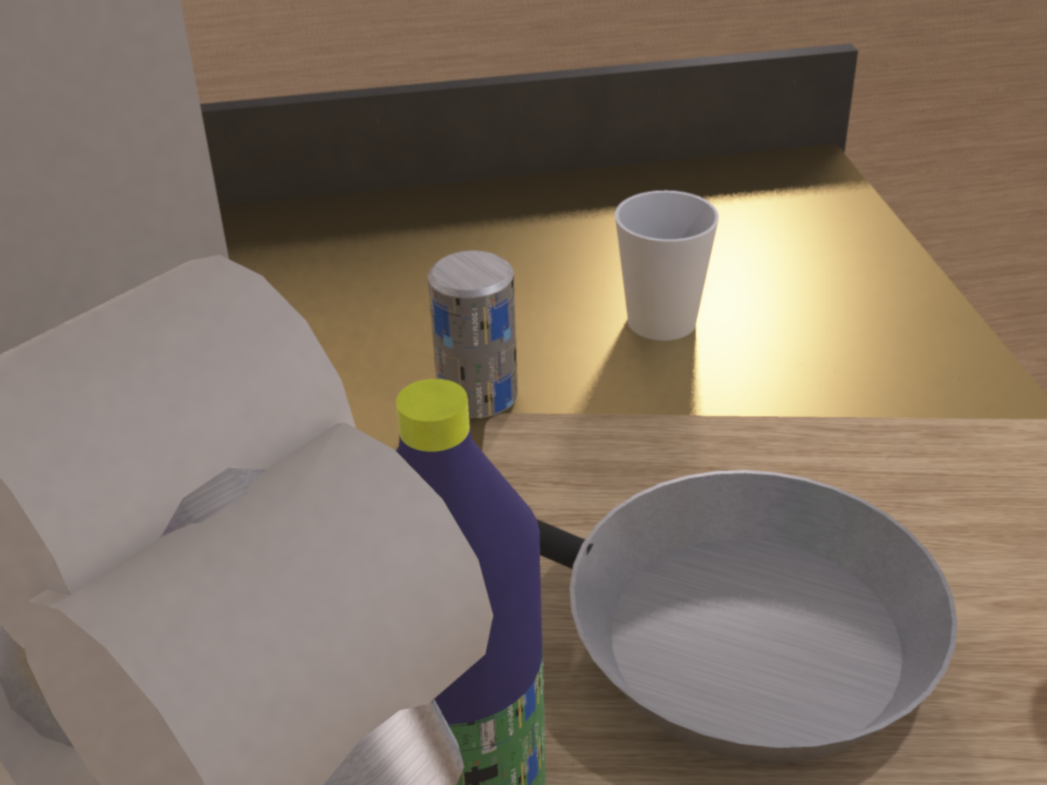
**Distance between the pan near (759, 612) and the cup near (664, 264) please
Answer in millimeters. Leave out the unit.**
330

**Relative to the camera, is the cup near (664, 264) farther off than point (129, 638)?**
Yep

**Which one is more in the foreground, the pan near (759, 612) or point (290, 704)?**
point (290, 704)

**What distance separates the can near (475, 329) from the camera? Answer in millimeters. Leave out the unit.**
985

**Now determine: point (484, 747) or point (769, 596), which is farther from the camera?**
point (769, 596)

**Estimate the camera's range to point (954, 179). Answer in millimeters. Leave out the unit.**
3134

**If I drew a straight line from point (484, 747) to the can near (475, 329), how long would it be? Answer in millimeters. Leave out the unit.**
429

**I'd like the distance from the camera to point (637, 39). Answer in millimeters. Leave out the unit.**
3903

